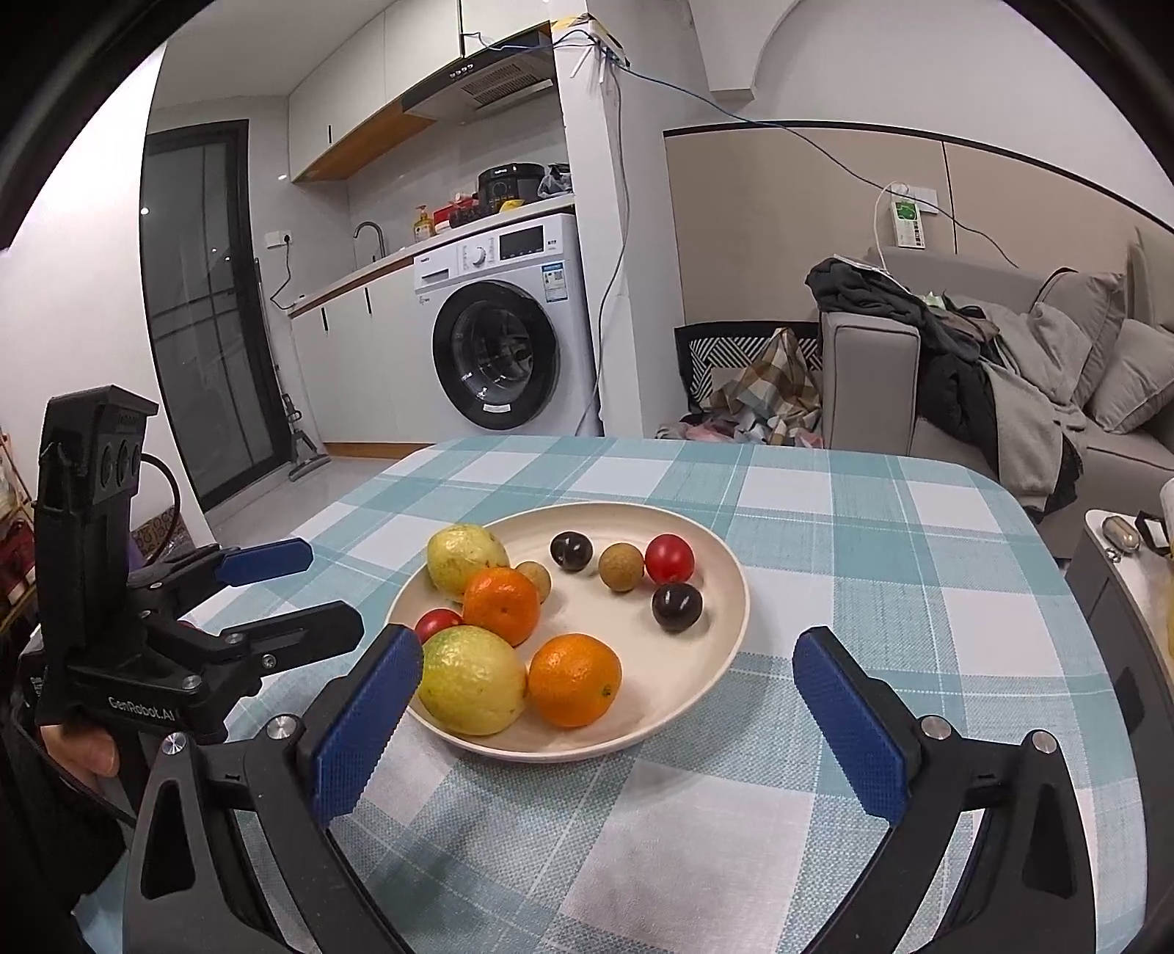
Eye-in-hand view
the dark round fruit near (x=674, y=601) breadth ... 2.6 cm
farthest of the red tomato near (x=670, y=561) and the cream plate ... The red tomato
